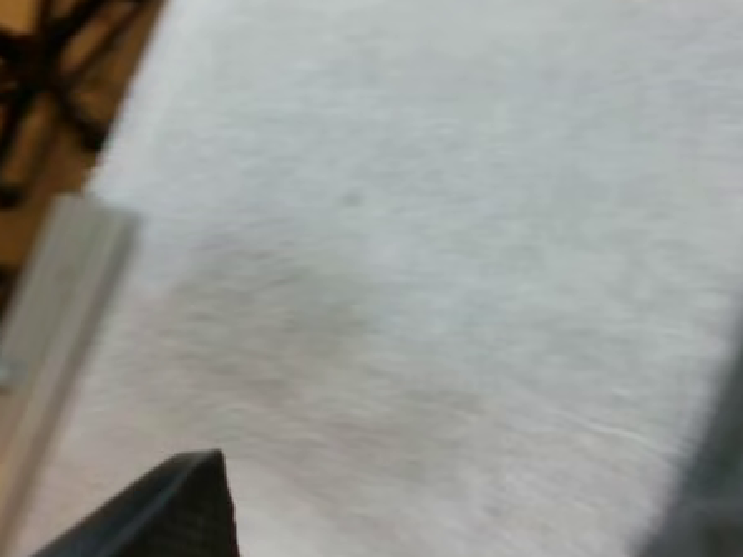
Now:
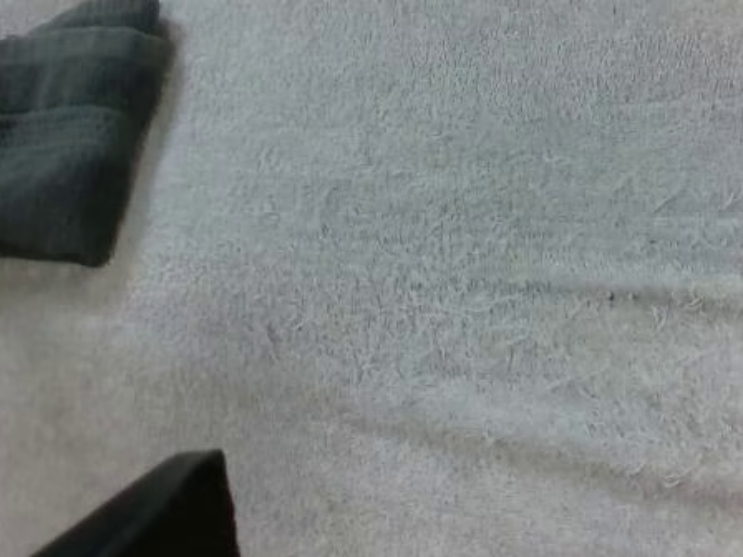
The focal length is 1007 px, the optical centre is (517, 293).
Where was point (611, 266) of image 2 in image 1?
out of view
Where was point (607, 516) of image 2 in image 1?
out of view
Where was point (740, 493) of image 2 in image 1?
out of view
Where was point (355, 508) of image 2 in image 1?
out of view
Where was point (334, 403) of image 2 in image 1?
out of view
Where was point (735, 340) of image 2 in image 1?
out of view
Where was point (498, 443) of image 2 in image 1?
out of view
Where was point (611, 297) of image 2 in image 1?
out of view
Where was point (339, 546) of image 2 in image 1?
out of view
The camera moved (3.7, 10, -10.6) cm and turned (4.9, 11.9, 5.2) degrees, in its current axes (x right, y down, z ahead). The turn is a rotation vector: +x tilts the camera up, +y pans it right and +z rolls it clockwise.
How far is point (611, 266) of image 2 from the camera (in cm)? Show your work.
In image 1: out of view, so can't triangulate
Depth by eye ≈ 41.9 cm
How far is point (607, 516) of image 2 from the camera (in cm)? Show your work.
In image 1: out of view, so can't triangulate
Depth by eye ≈ 38.9 cm
